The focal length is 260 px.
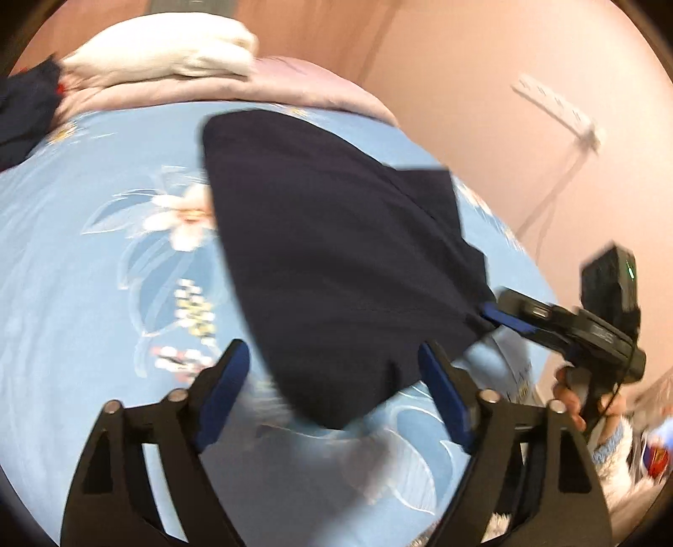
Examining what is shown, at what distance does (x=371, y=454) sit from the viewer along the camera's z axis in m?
0.132

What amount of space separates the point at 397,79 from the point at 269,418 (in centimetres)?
148.1

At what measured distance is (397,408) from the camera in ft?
0.523

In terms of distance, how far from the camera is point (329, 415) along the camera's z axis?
0.453ft

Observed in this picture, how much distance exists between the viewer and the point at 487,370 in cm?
20.9

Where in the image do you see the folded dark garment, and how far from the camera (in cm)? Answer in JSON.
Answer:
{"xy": [337, 261], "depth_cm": 20.0}

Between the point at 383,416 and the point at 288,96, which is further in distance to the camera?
the point at 288,96

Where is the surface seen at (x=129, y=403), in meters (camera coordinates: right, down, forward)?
(-0.121, 0.075, 0.102)

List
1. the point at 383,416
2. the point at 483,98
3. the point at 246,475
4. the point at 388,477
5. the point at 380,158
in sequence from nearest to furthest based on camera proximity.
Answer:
the point at 246,475 → the point at 388,477 → the point at 383,416 → the point at 380,158 → the point at 483,98

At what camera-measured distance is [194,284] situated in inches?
6.80

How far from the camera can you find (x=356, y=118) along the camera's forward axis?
2.214 ft

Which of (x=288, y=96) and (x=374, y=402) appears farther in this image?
(x=288, y=96)

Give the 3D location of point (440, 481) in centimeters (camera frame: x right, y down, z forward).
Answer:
(7.2, 14.3, 12.6)

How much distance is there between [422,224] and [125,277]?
26.7 centimetres

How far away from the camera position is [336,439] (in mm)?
134

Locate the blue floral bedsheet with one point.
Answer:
(84,261)

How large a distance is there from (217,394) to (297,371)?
0.080 meters

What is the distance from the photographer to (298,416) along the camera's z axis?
0.448 feet

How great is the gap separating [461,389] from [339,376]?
3.63 inches
